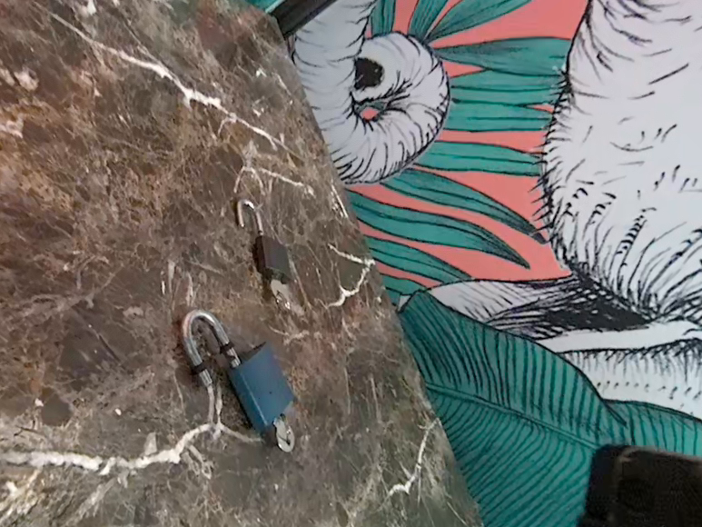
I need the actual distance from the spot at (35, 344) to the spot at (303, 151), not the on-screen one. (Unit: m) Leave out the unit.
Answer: 0.441
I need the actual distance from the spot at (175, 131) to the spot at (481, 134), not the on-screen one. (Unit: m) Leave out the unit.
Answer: 0.420
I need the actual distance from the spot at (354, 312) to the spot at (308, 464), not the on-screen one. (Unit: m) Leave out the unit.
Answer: 0.210
